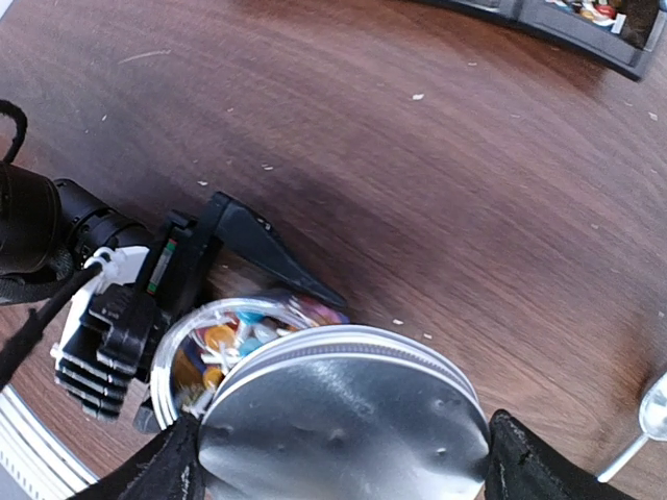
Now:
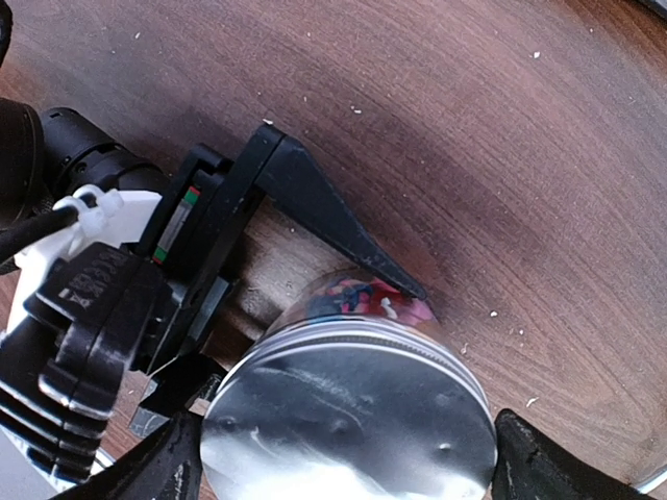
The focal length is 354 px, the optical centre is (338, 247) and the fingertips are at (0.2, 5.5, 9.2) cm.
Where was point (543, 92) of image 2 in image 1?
[425, 127]
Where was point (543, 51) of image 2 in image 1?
[424, 92]
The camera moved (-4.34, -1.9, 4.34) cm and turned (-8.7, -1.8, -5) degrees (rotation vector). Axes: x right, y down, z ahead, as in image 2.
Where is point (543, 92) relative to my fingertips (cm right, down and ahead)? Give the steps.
Same point in image 1: (425, 127)
Lens distortion: too large to triangulate
Depth ≈ 16.4 cm
Right of the camera ≈ 11.6 cm
Down from the camera ≈ -8.8 cm
From the fingertips = (right, down, depth) − fingertips = (11.6, -8.8, 16.4) − (0.2, 5.5, 9.2) = (11.4, -14.3, 7.2) cm
Is that point where the fingertips would close? no
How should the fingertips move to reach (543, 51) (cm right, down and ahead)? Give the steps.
Same point in image 1: (424, 92)
Lens distortion: too large to triangulate
Depth ≈ 16.1 cm
Right of the camera ≈ 12.0 cm
Down from the camera ≈ -11.5 cm
From the fingertips = (right, down, depth) − fingertips = (12.0, -11.5, 16.1) − (0.2, 5.5, 9.2) = (11.8, -17.0, 6.9) cm
Is that point where the fingertips would close? no
